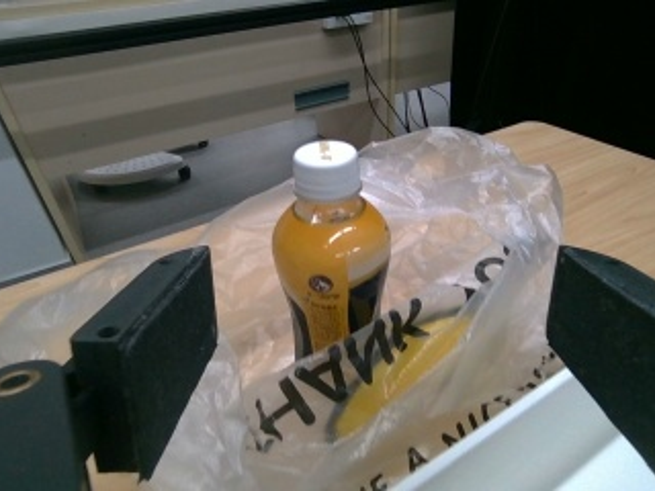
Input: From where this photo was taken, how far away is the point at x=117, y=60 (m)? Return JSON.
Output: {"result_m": 1.18}
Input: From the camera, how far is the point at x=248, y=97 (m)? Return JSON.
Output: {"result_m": 1.41}
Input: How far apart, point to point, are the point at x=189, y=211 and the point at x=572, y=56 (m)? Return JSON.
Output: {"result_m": 1.41}
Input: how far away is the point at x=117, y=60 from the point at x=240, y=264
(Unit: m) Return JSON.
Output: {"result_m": 1.11}
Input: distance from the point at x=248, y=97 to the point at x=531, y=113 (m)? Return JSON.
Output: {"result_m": 0.98}
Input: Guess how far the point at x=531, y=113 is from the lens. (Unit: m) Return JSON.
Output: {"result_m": 1.55}
